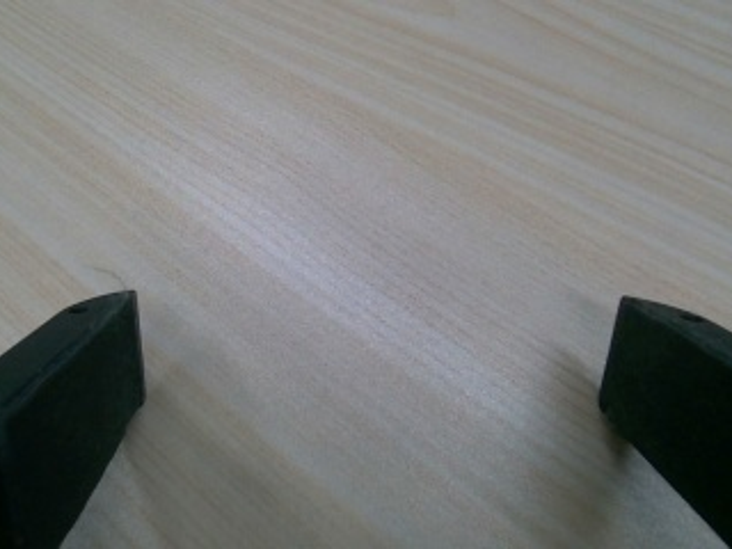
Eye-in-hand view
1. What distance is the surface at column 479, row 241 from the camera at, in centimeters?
The depth is 11.8 centimeters.
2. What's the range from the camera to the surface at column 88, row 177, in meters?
0.118 meters.
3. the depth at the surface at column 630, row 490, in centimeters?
The depth is 9.6 centimeters.
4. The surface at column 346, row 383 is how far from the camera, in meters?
Depth: 0.100 meters.
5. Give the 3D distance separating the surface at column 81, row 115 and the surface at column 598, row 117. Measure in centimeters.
Straight line: 13.9 centimeters.
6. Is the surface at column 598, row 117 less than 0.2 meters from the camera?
yes
